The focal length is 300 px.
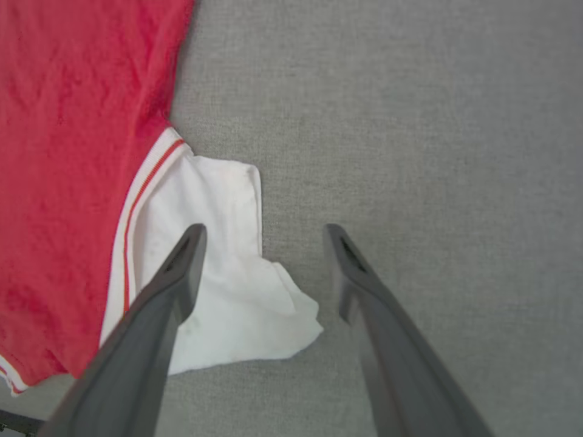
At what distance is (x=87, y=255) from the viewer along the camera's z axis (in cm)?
17.0

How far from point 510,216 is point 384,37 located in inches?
5.21

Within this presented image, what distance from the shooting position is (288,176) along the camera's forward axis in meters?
0.177

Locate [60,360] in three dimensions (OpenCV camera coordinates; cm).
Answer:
(-14.4, 8.9, 16.7)

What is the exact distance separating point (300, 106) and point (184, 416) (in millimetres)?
199

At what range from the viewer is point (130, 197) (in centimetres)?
16.3

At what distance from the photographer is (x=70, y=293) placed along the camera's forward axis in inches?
6.64

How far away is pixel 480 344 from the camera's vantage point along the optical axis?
168 mm

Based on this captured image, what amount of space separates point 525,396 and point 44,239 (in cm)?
29.3

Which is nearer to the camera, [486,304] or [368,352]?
[368,352]

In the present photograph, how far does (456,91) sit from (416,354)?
178 mm

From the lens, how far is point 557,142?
0.184 m

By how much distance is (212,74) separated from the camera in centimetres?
18.5

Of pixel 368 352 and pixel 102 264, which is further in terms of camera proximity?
pixel 102 264

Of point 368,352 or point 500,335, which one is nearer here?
point 368,352

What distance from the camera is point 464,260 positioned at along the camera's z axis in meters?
0.173

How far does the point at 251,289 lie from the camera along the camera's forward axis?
0.549 ft

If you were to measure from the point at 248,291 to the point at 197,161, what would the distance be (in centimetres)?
8.3

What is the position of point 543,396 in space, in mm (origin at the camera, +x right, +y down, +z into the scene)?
(134, 95, 165)

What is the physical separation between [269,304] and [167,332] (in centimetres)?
9.7

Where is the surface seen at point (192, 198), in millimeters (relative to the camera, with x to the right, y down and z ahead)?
(-58, -12, 167)
